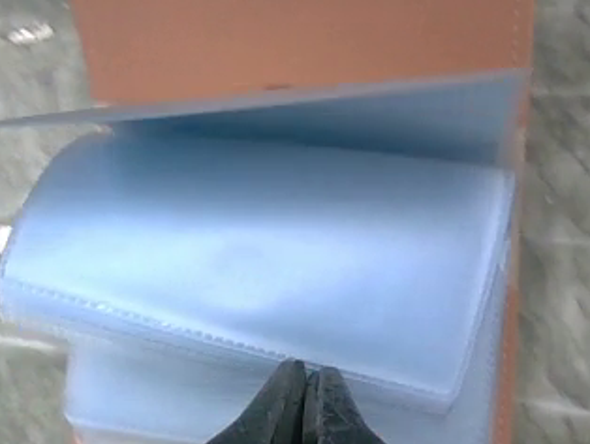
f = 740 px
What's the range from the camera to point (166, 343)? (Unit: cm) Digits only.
14.6
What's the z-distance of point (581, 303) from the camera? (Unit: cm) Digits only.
17.1
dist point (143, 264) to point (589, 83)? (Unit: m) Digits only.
0.110
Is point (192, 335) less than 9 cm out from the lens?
No
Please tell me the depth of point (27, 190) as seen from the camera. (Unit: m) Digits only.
0.195
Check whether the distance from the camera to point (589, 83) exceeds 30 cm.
No
